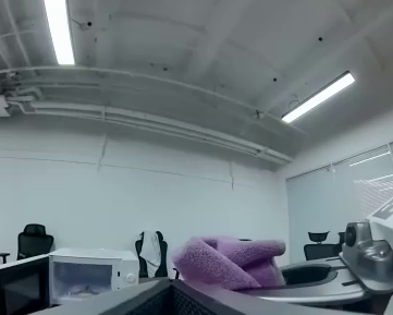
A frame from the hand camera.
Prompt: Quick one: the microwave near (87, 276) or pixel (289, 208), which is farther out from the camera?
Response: pixel (289, 208)

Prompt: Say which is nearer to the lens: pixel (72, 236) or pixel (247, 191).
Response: pixel (72, 236)

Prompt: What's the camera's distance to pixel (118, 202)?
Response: 7.3 ft

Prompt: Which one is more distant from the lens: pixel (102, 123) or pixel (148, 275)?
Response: pixel (102, 123)

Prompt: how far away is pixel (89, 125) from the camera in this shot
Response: 8.4 ft

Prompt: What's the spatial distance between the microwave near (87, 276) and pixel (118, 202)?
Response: 5.6 ft

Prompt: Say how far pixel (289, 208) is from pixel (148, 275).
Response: 10.4 ft

